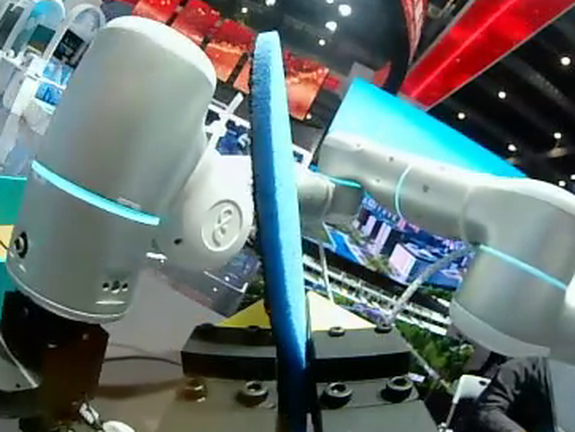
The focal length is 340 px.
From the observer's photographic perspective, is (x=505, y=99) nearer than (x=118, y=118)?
No

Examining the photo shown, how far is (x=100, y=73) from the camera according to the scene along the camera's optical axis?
6.21 inches

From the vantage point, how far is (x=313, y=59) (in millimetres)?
6181

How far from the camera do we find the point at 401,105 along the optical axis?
2.242 metres

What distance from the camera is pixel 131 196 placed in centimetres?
18.1

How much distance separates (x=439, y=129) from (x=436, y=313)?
143.4cm

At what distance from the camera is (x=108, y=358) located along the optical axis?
0.525m

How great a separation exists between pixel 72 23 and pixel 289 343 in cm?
586.1

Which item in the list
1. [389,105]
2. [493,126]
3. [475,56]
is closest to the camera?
[389,105]

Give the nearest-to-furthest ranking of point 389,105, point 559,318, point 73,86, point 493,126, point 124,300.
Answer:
1. point 73,86
2. point 124,300
3. point 559,318
4. point 389,105
5. point 493,126

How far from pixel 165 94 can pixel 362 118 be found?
225.6 centimetres

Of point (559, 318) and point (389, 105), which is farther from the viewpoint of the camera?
point (389, 105)

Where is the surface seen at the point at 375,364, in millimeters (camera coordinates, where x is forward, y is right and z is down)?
(77, 21, 38)

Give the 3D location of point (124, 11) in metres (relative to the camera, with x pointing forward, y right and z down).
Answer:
(5.426, -3.489, -4.054)

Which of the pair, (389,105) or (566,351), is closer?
(566,351)

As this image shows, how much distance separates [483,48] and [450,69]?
0.793 m

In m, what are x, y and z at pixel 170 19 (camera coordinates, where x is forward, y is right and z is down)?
(5.540, -2.395, -3.769)

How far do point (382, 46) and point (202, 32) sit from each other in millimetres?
3560

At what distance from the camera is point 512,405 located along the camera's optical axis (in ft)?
3.082

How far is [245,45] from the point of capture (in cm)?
607.0

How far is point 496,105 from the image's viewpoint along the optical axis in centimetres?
529.2

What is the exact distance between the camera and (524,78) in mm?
4275

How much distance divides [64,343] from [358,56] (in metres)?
6.775
